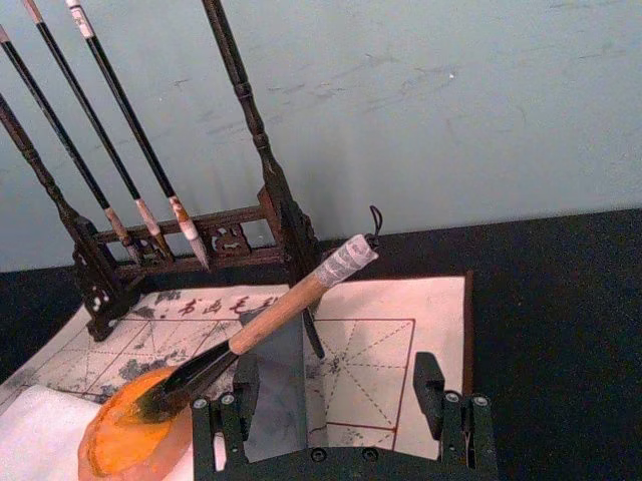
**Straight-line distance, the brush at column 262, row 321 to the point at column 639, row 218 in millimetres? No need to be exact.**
Around 341 millimetres.

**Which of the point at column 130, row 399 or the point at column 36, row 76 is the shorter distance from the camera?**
The point at column 130, row 399.

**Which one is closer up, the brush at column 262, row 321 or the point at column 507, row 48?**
The brush at column 262, row 321.

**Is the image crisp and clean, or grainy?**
Somewhat grainy

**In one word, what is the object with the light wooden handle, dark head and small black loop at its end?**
Brush

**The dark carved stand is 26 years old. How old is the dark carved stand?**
26 years old

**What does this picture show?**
A robot gripper is over a calligraphy practice sheet with a large brush resting on an orange object, while thinner brushes hang from a dark carved stand against a pale wall.

